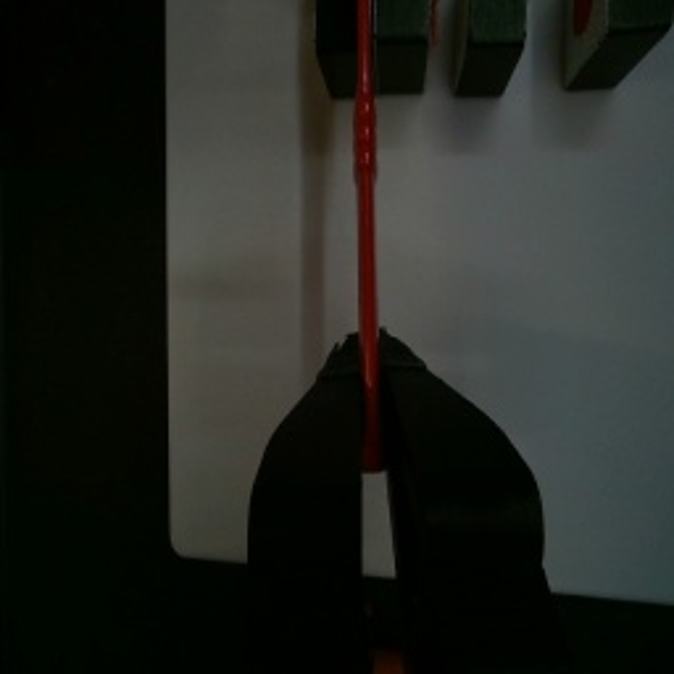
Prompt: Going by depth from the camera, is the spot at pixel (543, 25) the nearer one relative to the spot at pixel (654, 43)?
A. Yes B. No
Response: B.

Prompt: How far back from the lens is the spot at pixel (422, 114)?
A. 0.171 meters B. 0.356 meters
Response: A.

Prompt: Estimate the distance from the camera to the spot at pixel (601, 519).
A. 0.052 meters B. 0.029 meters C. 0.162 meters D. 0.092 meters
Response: C.

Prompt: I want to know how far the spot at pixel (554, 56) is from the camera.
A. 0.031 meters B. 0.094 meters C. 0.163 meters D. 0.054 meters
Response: C.

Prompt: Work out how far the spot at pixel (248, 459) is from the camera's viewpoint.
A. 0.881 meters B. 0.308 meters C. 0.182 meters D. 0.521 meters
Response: C.

